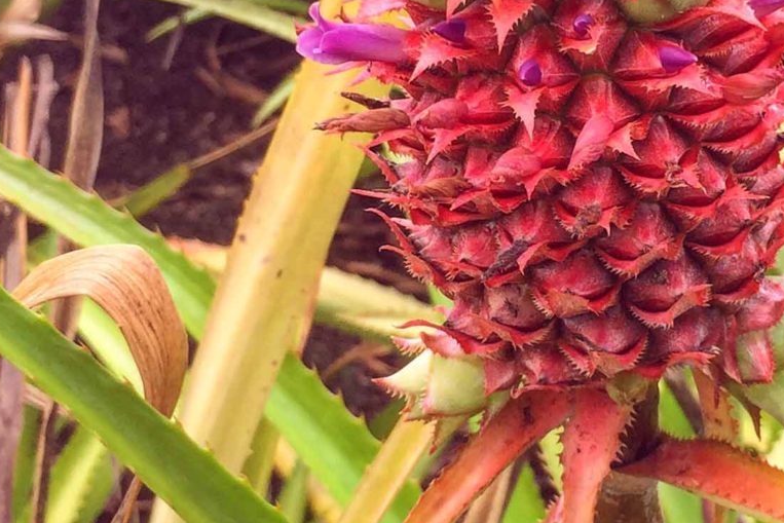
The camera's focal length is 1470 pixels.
length of the purple tubular flower at (350, 41): 2 cm
the purple tubular flower at (350, 41) depth value: 30 cm
camera-to-pineapple-like flower head distance: 27 cm
distance between the pineapple-like flower head at (584, 48) and the purple tubular flower at (350, 41): 5 cm
